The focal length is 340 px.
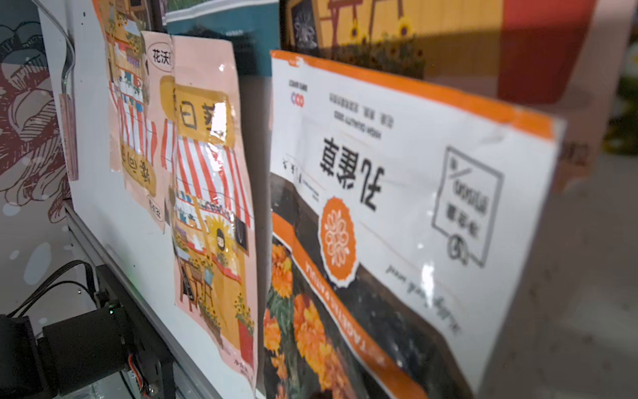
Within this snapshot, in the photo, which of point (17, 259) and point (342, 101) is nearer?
point (342, 101)

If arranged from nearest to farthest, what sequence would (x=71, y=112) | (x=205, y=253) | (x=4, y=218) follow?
1. (x=205, y=253)
2. (x=71, y=112)
3. (x=4, y=218)

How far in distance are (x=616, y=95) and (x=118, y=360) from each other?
433 mm

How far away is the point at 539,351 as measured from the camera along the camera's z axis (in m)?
0.076

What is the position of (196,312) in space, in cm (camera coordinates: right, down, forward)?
(-8.2, 7.4, 25.1)

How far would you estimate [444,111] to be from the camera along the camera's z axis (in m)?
0.064

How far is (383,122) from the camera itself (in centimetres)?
8.1

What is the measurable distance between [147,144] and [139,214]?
8.7 cm

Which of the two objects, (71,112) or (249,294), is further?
(71,112)

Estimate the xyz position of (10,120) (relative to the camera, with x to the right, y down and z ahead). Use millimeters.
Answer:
(-419, -101, 552)

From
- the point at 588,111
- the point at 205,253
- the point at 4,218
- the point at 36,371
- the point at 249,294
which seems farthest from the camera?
the point at 4,218

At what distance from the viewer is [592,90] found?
2.31 inches

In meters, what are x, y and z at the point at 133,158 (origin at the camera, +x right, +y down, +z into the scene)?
(-0.134, -0.028, 0.279)

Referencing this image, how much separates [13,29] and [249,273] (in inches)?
22.15

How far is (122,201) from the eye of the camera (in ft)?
1.130

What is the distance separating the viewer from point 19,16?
53.1 centimetres

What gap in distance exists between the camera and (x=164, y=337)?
1.055 feet

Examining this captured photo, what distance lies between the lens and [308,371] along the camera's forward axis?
0.131 meters

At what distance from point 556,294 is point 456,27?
0.207 ft

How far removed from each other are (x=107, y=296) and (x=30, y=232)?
273 millimetres

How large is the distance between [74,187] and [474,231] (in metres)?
0.573

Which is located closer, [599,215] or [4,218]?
[599,215]

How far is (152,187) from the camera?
0.263 m
